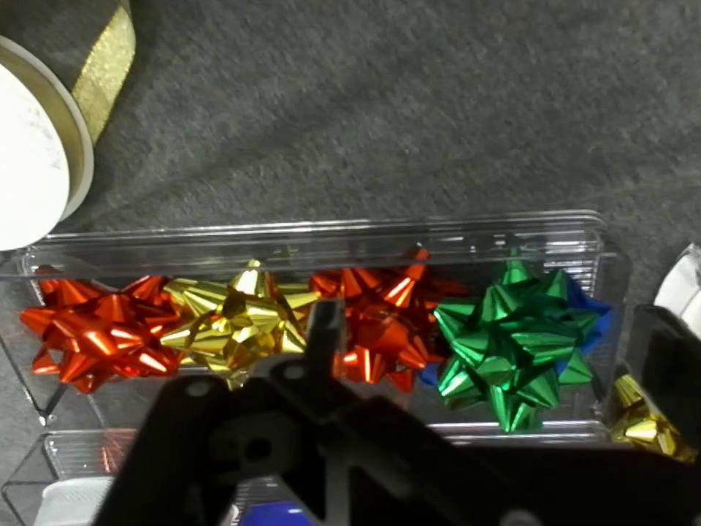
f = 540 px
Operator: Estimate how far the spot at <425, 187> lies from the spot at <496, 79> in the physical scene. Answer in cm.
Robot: 4.9 centimetres
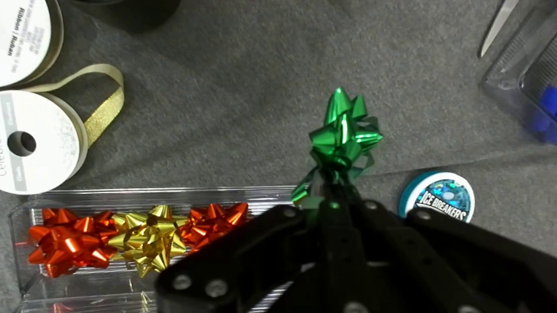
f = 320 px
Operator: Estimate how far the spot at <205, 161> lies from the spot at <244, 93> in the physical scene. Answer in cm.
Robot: 7.1 centimetres
